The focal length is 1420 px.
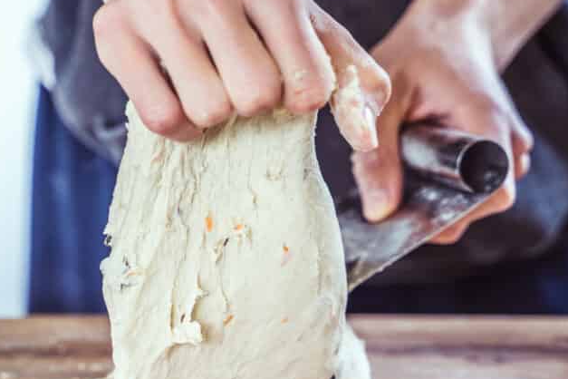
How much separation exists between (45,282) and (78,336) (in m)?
0.36

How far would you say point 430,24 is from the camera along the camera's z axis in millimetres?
1003

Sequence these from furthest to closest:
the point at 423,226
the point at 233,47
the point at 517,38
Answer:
the point at 517,38
the point at 423,226
the point at 233,47

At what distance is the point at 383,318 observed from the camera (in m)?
1.04

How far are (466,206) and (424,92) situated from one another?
0.37ft

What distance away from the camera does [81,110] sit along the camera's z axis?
112cm

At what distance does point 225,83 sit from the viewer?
2.27ft

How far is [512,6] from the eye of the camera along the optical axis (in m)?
1.05

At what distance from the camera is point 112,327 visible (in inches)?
30.1

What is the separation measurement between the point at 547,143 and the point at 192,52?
547mm

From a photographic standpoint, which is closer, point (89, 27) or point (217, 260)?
point (217, 260)

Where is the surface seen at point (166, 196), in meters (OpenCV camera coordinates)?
(-0.06, 0.00, 0.77)

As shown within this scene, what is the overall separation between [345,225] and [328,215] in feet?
0.46

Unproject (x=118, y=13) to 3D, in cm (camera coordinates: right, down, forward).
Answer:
(-8, -9, 70)

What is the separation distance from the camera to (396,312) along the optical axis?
49.0 inches

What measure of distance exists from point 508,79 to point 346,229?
0.97 feet

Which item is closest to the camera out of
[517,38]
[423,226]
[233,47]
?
[233,47]

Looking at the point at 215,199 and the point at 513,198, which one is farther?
the point at 513,198

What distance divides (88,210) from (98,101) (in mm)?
201

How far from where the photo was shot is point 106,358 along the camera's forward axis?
37.0 inches

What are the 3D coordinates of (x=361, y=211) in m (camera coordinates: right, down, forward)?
(0.05, 0.02, 0.96)

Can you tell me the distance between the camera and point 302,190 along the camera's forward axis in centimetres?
79

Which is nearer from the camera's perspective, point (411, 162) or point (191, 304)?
point (191, 304)
